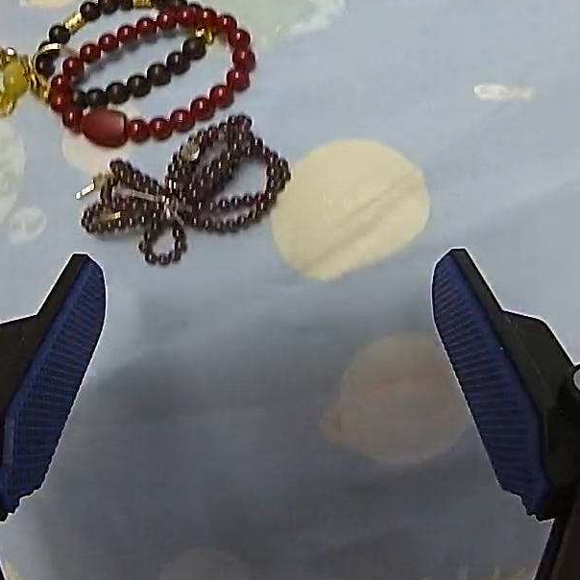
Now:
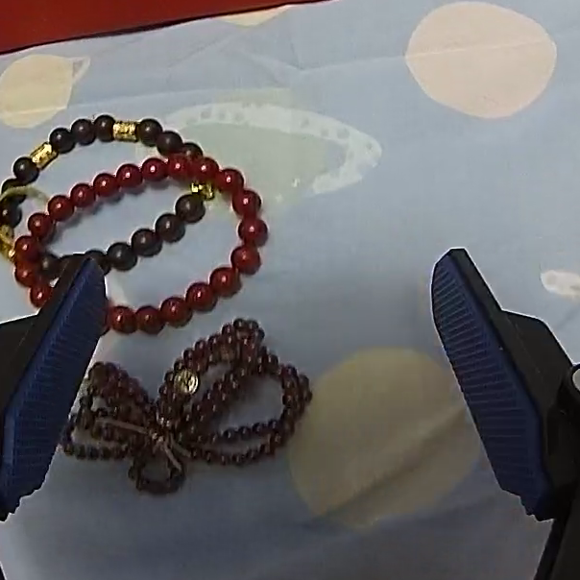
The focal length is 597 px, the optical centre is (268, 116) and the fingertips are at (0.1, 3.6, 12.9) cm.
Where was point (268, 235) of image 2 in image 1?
[255, 63]
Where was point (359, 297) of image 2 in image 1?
[328, 103]
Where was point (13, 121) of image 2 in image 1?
[47, 4]
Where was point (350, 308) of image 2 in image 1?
[320, 111]
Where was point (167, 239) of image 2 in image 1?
[175, 72]
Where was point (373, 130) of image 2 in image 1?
out of view
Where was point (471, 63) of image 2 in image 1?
out of view
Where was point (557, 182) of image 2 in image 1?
[485, 24]
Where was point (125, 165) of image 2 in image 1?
[143, 18]
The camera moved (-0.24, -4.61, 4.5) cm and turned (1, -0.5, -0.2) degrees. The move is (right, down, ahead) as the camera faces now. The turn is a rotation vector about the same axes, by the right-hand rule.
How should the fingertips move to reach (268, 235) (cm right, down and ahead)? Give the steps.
In image 1: (255, 63)
Lens distortion: small
With the camera's turn undone = (255, 63) rotated by (-1, 0.5, 0.2) degrees = (260, 73)
Disparity in y = 73 - 235 = -162 px
Pixels from centre = 73 - 116 = -43 px
Depth = (focal length × move down - pixels from centre × move ahead) / disparity = (597 × (-4.61) - (-43) × 4.5) / (-162) = (-2752.17 - (-193.5)) / (-162) = -2558.67 / (-162) = 15.8 cm
Right of the camera = (x - centre x) × depth / focal length = (268 - 268) × 15.8 / 597 = 0.0 cm
Down from the camera = (y - centre y) × depth / focal length = (235 - 116) × 15.8 / 597 = 3.1 cm
Offset = (right, down, depth) - fingertips = (0.0, 3.1, 15.8) - (0.1, 3.6, 12.9) = (-0.1, -0.5, 2.9) cm
Between the fingers? no
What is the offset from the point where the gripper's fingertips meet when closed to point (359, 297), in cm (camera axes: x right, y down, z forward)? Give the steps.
In image 1: (328, 103)
Lens distortion: small
With the camera's turn undone = (328, 103) rotated by (-1, 0.5, 0.2) degrees = (333, 114)
Disparity in y = 114 - 297 = -183 px
Pixels from centre = 114 - 116 = -2 px
Depth = (focal length × move down - pixels from centre × move ahead) / disparity = (597 × (-4.61) - (-2) × 4.5) / (-183) = (-2752.17 - (-9)) / (-183) = -2743.17 / (-183) = 15.0 cm
Right of the camera ≈ 2.4 cm
Down from the camera ≈ 4.7 cm
Offset = (right, down, depth) - fingertips = (2.4, 4.7, 15.0) - (0.1, 3.6, 12.9) = (2.3, 1.1, 2.1) cm
Between the fingers? no
